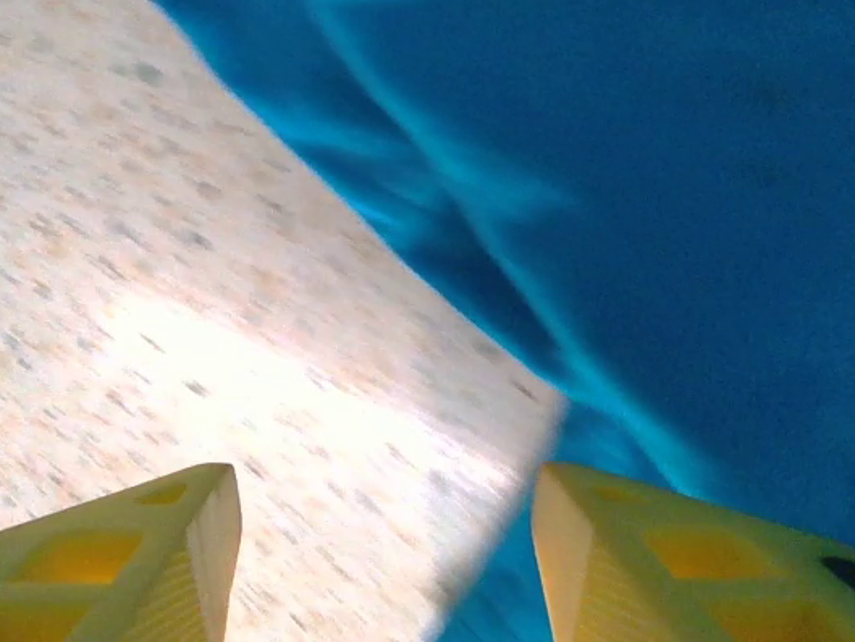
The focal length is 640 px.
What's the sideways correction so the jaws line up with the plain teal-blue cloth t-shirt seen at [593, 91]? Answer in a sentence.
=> Relative to the jaws, the side-to-side position of the plain teal-blue cloth t-shirt seen at [593, 91] is 3.8 centimeters right.
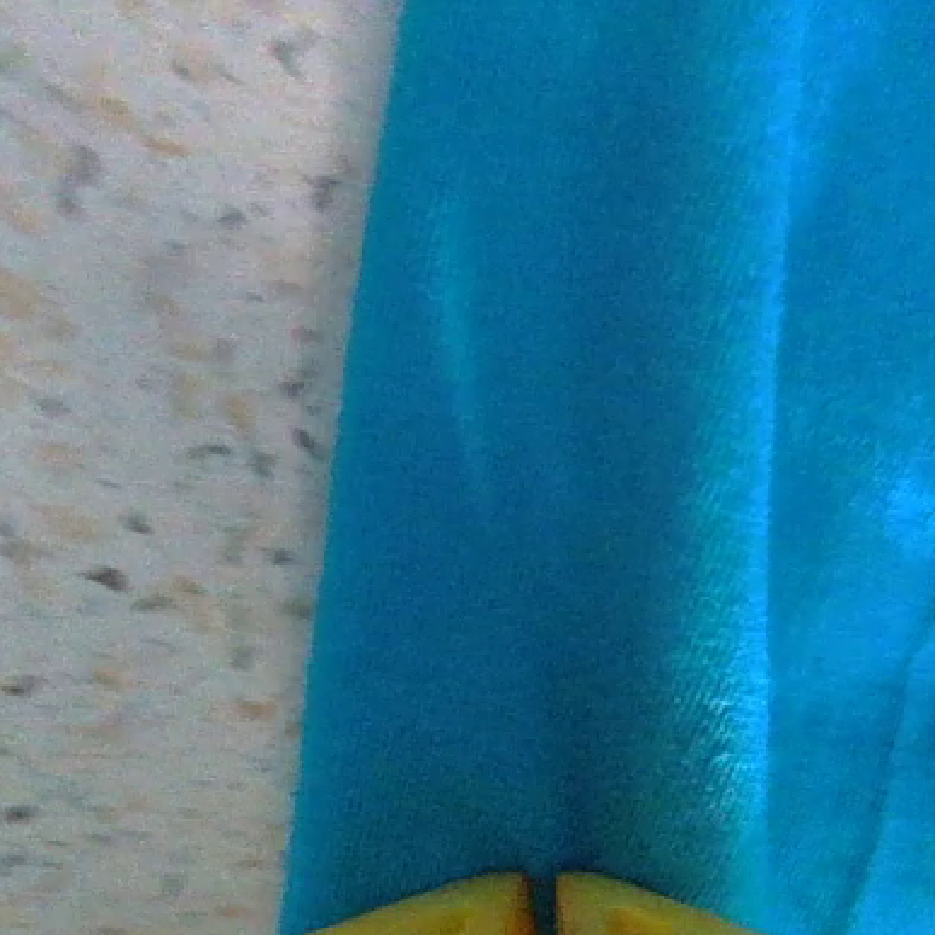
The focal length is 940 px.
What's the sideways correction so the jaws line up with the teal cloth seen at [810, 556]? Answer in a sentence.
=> Relative to the jaws, the side-to-side position of the teal cloth seen at [810, 556] is 2.7 centimeters right.
